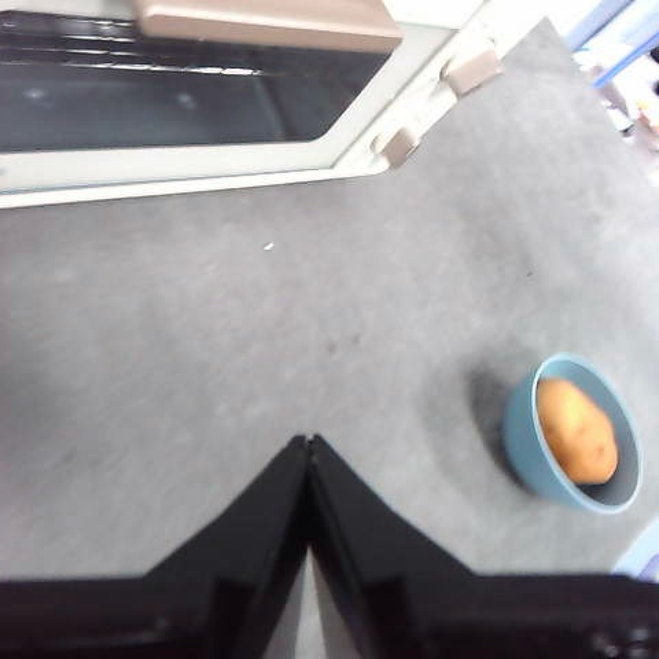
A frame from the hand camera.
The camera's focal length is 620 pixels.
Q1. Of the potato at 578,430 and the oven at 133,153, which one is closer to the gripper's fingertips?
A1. oven

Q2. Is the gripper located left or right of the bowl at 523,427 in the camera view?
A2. left

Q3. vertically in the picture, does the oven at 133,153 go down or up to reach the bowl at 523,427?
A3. down

